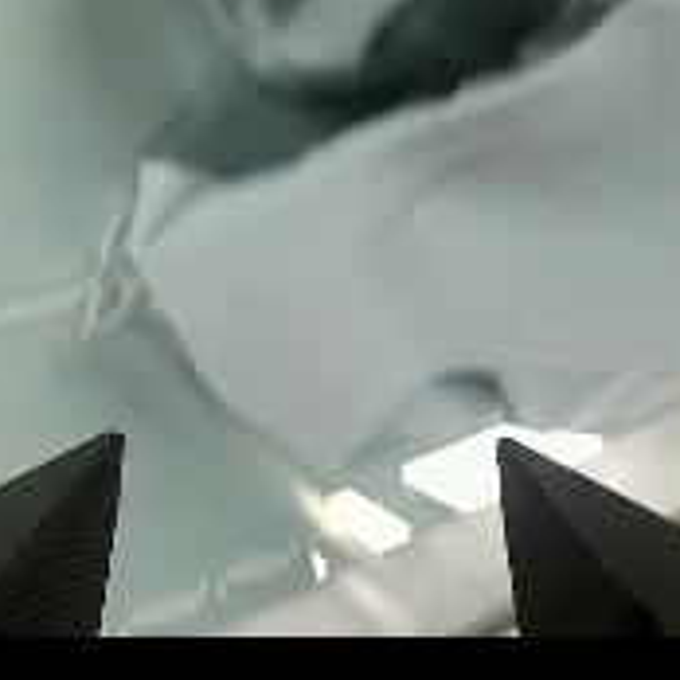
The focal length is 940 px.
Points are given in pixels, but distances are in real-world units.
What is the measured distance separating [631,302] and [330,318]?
143mm

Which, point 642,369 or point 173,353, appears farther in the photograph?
point 642,369

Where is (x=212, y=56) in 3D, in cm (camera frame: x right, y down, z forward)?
(-4.0, -8.9, 29.1)

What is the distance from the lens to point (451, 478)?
0.36 metres

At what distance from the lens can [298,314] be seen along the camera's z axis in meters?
0.32

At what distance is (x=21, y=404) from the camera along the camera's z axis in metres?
0.27

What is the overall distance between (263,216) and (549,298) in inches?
4.98

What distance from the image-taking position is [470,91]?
0.34m

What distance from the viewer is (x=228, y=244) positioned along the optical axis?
0.30 meters

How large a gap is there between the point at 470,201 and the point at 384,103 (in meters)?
0.05

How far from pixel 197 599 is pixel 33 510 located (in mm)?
229

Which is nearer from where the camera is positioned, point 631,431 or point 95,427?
point 95,427

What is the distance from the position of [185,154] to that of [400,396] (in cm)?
11.6

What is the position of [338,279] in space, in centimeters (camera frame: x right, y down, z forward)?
(-0.1, -2.1, 32.2)

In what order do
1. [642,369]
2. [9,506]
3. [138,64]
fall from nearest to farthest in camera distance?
[9,506] → [138,64] → [642,369]

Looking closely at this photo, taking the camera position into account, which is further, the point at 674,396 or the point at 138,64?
the point at 674,396

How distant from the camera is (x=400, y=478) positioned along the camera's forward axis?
1.133ft

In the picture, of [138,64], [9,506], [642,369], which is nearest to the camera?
[9,506]

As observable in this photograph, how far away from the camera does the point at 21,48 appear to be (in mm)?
263

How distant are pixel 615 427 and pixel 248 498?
16.7cm

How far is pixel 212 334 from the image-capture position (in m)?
0.30

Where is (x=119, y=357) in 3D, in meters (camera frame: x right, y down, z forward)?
(-0.068, 0.005, 0.287)

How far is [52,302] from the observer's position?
27.5cm
